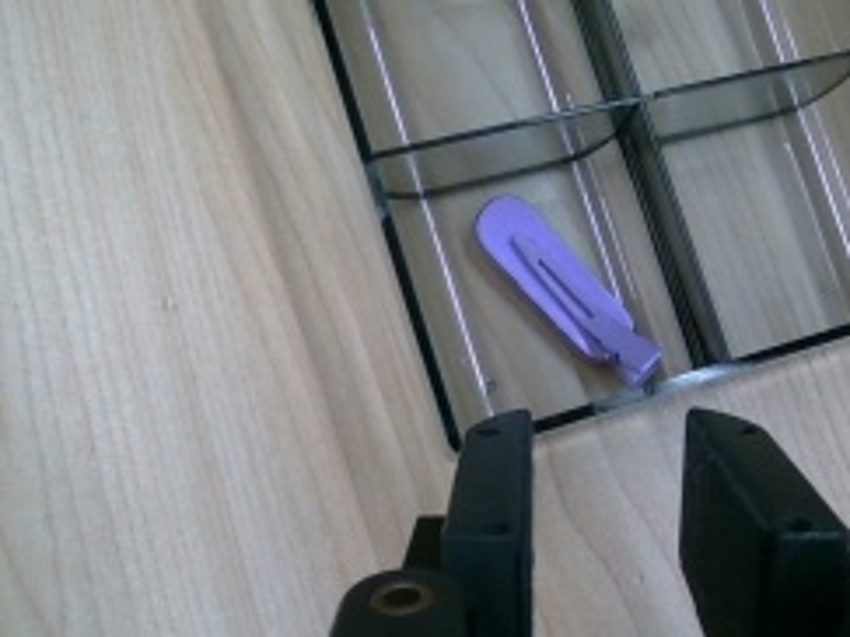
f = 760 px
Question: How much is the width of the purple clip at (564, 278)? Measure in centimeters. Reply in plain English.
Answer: The breadth of the purple clip at (564, 278) is about 1.5 centimeters.

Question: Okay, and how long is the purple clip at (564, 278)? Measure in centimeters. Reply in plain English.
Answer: The longest side of the purple clip at (564, 278) is approximately 5.5 centimeters.

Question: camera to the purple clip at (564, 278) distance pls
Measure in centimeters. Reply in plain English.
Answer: The z-distance from the camera to the purple clip at (564, 278) is 17.5 centimeters.

